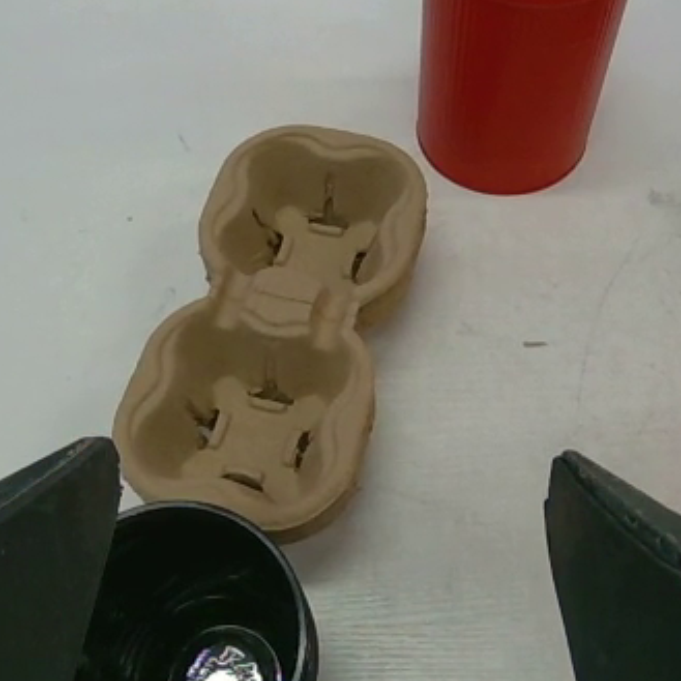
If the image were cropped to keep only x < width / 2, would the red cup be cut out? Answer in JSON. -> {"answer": "yes"}
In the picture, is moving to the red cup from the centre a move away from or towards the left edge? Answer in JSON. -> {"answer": "away from"}
